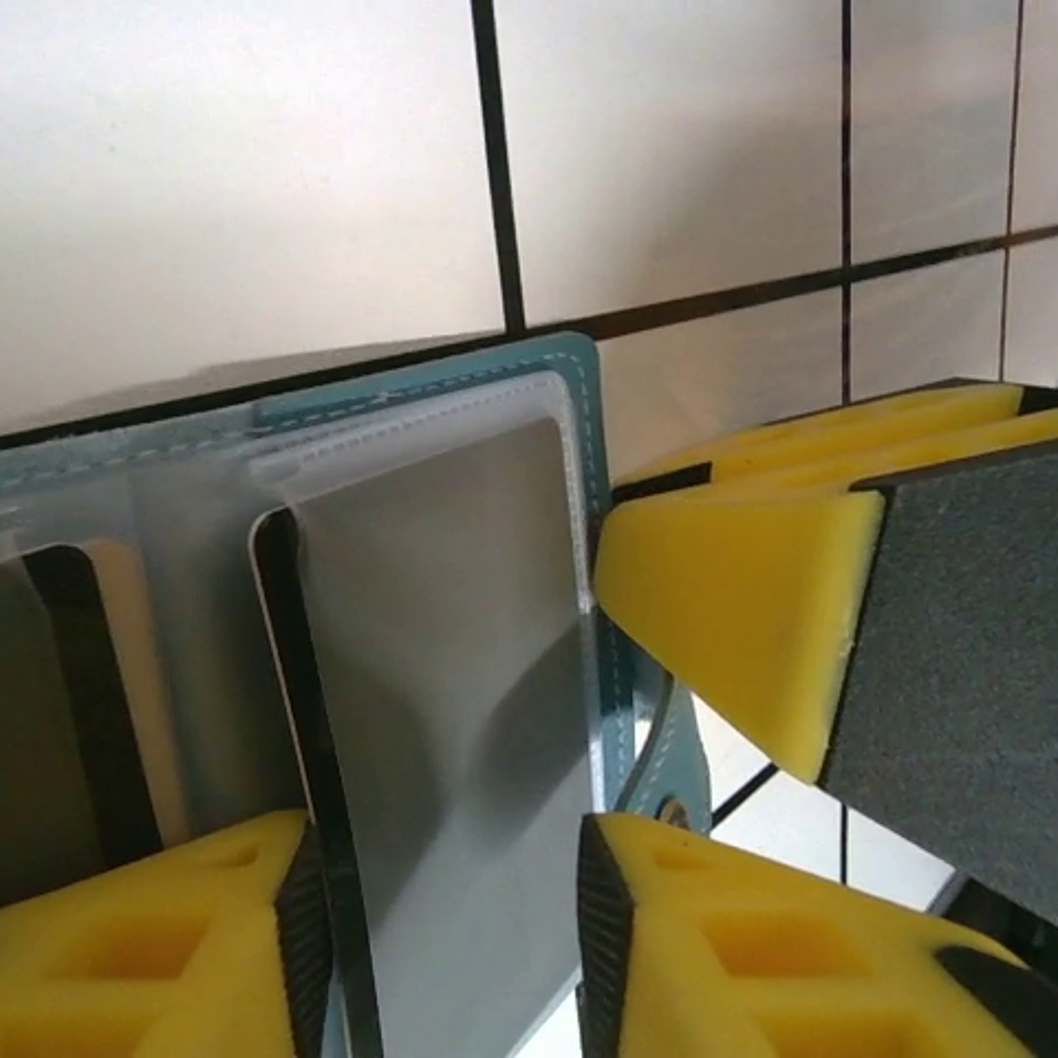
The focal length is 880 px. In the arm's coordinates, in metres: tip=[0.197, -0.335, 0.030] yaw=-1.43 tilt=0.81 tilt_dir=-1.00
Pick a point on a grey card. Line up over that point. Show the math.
Grey card: pixel (439, 708)
Spot straight below the gripper: (367, 802)
Offset right in the image ~ 0.012 m
Offset up in the image ~ 0.008 m
Image right, in the arm's axes = (cos(yaw), sin(yaw)) = (cos(-1.43), sin(-1.43)) = (0.140, -0.990)
Image up, in the arm's axes = (-sin(yaw), cos(yaw)) = (0.990, 0.140)
Move = offset right * image right + offset up * image up = 0.012 * (0.140, -0.990) + 0.008 * (0.990, 0.140) = (0.010, -0.011) m
Target = tip + move = (0.197, -0.335) + (0.010, -0.011) = (0.207, -0.346) m
Distance to move = sqrt(0.010**2 + (-0.011)**2) = 0.015 m
Already lined up (within 0.02 m)? 0.015 < 0.02, so yes
